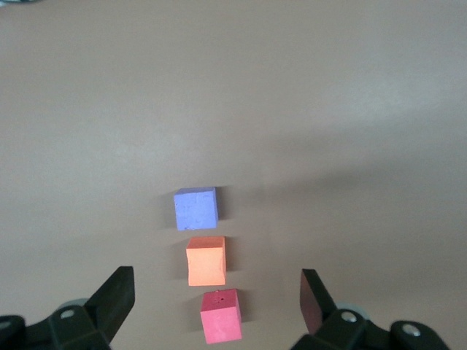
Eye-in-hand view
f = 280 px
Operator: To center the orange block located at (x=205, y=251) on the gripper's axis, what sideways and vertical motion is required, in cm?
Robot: Left: 3.8 cm, then down: 7.8 cm.
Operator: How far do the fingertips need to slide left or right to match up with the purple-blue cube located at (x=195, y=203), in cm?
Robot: Left: 5.3 cm.
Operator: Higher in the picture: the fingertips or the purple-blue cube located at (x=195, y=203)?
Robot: The purple-blue cube located at (x=195, y=203).
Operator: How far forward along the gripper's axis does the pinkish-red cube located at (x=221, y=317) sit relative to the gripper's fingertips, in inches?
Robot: 11.2 in.
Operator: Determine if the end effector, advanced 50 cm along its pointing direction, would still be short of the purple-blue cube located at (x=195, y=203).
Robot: No.
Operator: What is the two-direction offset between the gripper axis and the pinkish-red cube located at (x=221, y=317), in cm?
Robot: Left: 1.4 cm, then down: 19.4 cm.
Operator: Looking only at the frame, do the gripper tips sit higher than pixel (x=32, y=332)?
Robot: Yes.
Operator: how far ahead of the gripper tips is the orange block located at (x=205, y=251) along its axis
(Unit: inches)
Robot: 10.9 in.
